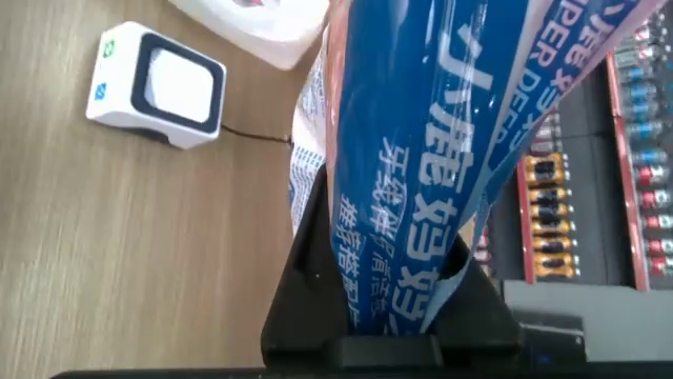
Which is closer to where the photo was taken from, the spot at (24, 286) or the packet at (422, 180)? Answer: Closer: the packet at (422, 180)
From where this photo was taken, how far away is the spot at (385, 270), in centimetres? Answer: Approximately 6.5 centimetres.
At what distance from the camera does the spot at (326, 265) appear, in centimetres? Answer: Roughly 7.8 centimetres from the viewpoint.
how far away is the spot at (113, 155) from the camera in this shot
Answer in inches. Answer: 13.5 inches, roughly.
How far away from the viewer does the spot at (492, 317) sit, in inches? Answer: It's 2.8 inches away.
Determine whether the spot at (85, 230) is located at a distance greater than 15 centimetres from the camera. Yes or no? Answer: yes
